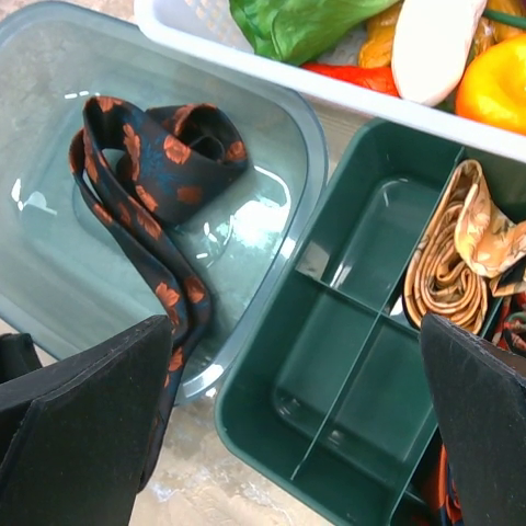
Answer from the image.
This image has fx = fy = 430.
**Question:** Sweeping left in the camera image, does the gripper travel away from or toward the lid at (54,273)?
**Answer:** toward

**Question:** Sideways bump of the lid at (54,273) with the gripper: leading edge is left or right, camera view?
**Answer:** left

